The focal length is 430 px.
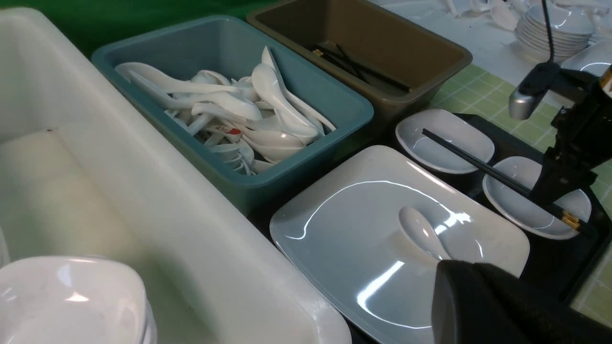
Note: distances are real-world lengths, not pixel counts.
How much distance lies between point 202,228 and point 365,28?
577mm

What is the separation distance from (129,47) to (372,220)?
1.260 feet

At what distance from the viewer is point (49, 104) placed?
51.6 cm

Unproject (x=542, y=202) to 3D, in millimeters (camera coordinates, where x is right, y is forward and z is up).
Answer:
(281, 519, -30)

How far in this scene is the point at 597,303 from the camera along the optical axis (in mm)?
471

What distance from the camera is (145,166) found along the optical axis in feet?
1.224

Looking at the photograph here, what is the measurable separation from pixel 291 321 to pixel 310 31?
2.052 feet

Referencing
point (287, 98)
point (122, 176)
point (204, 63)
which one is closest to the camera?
point (122, 176)

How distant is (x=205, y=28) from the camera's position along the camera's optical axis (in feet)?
2.097

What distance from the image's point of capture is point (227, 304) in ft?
1.162

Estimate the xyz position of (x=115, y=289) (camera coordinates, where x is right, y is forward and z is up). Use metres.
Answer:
(-0.145, 0.327, -0.084)

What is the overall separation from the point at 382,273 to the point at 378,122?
231mm

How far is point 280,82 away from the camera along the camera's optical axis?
0.592 m

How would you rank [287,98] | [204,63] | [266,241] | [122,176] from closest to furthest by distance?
1. [266,241]
2. [122,176]
3. [287,98]
4. [204,63]

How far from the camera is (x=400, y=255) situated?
0.483 meters

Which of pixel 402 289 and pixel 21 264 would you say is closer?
pixel 21 264

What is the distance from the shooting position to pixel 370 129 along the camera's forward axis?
62.5 centimetres

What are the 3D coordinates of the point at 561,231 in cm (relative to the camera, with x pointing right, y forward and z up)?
(31.1, 53.2, -6.6)

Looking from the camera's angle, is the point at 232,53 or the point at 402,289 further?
the point at 232,53

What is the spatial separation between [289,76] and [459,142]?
0.874 ft

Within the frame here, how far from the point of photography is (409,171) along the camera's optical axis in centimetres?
57.3

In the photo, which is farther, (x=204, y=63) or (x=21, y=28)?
(x=204, y=63)

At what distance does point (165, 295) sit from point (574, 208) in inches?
19.83
